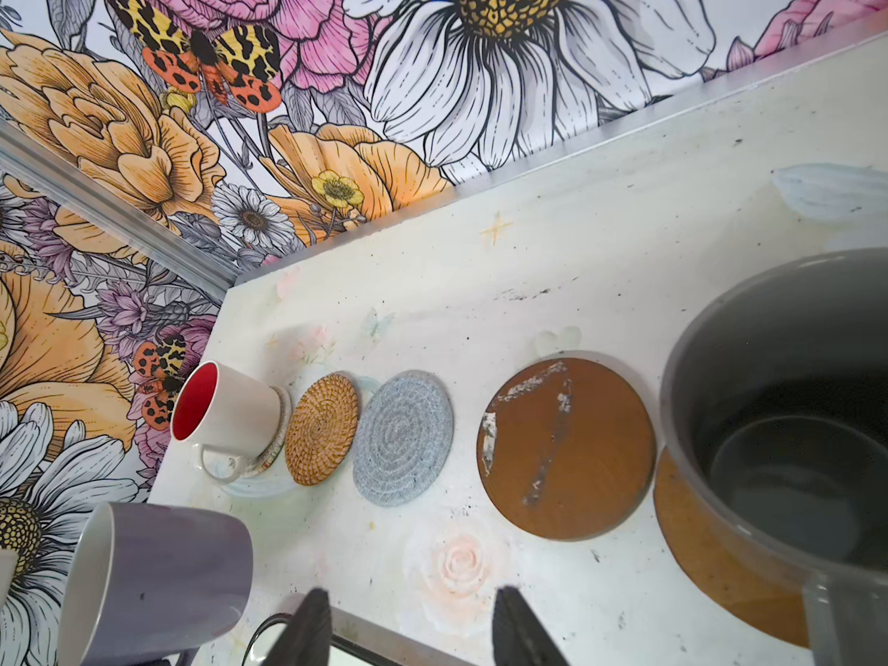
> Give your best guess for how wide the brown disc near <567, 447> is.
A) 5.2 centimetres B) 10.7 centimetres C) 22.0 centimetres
B
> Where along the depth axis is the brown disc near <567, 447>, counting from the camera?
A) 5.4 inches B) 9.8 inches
B
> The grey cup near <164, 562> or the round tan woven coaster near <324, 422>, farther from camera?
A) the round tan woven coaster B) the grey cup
A
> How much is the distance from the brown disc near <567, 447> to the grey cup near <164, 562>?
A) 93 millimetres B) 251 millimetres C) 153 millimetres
B
